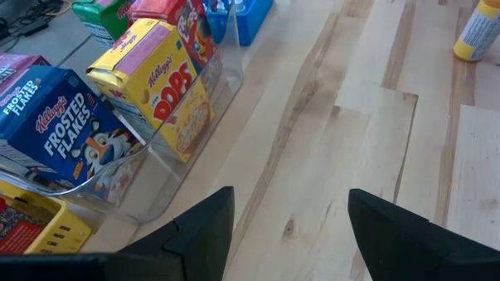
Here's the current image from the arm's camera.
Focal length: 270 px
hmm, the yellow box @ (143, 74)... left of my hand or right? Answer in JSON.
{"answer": "left"}
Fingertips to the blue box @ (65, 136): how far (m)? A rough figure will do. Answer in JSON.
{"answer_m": 0.20}
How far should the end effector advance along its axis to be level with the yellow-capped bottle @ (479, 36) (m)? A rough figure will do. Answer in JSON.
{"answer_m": 0.23}
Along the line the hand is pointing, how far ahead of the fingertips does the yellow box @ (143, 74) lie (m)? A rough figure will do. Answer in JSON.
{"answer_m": 0.12}
